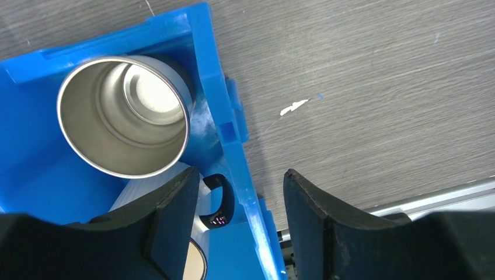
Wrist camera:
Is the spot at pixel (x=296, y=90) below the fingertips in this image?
No.
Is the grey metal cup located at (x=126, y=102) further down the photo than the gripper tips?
No.
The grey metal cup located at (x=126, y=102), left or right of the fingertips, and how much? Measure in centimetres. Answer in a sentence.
Compared with the fingertips, the grey metal cup located at (x=126, y=102) sits off to the side by 9.5 centimetres left.
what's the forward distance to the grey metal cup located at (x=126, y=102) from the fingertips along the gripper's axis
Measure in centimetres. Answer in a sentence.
The approach-axis offset between the TCP and the grey metal cup located at (x=126, y=102) is 7.8 centimetres.
